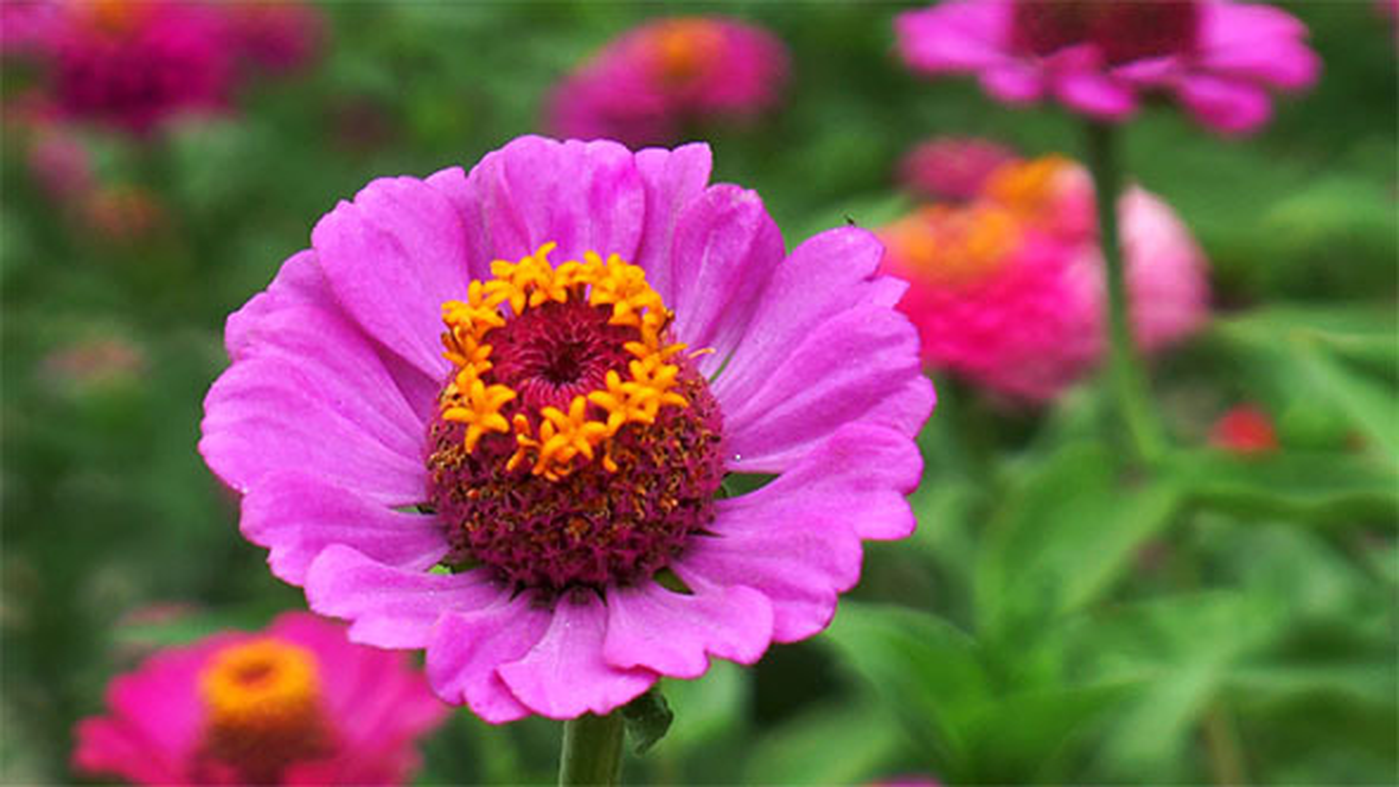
**Question:** Estimate the zinnia disc florets @ <570, 427>'s real width, not how big it looks in the image. I need it in metres.
**Answer:** ~0.025 m

**Question:** Estimate the pink zinnia flower @ <570, 423>'s real width, not how big it looks in the image. I need it in metres.
**Answer:** ~0.061 m

**Question:** Out of the pink zinnia flower @ <570, 423> and the green stem @ <1118, 306>, which is closer in?
**Answer:** the pink zinnia flower

